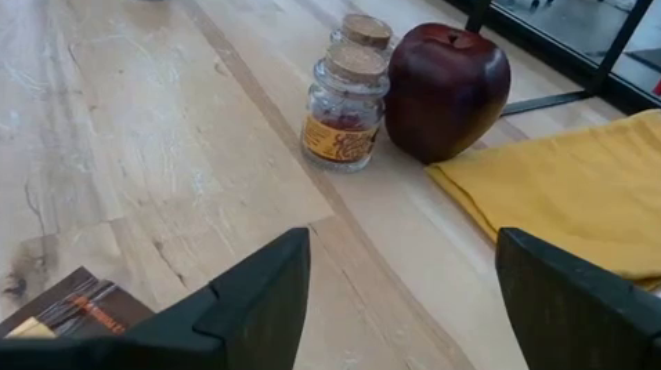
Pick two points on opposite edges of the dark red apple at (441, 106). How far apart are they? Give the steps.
Physical size ≈ 7.4 cm
Edge pixels: (427, 161), (462, 30)
Size in pixels = √((462 − 427)² + (161 − 30)²) = 136 px
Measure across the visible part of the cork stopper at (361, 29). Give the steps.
Physical size ≈ 2.8 cm
Edge pixels: (343, 23), (390, 38)
Size in pixels = √((390 − 343)² + (38 − 23)²) = 49 px
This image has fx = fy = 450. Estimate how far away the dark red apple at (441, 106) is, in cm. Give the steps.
Depth = focal length × physical size ÷ size in pixels = 450 × 7.4 ÷ 136 = 24.5 cm
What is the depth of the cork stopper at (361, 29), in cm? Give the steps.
Depth = focal length × physical size ÷ size in pixels = 450 × 2.8 ÷ 49 = 25.7 cm
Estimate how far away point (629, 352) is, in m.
0.062
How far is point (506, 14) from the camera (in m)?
0.481
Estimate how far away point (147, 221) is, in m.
0.190
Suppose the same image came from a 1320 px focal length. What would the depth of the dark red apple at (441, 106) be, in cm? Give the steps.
Depth = focal length × physical size ÷ size in pixels = 1320 × 7.4 ÷ 136 = 71.8 cm
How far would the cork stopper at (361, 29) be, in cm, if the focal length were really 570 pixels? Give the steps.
Depth = focal length × physical size ÷ size in pixels = 570 × 2.8 ÷ 49 = 32.6 cm
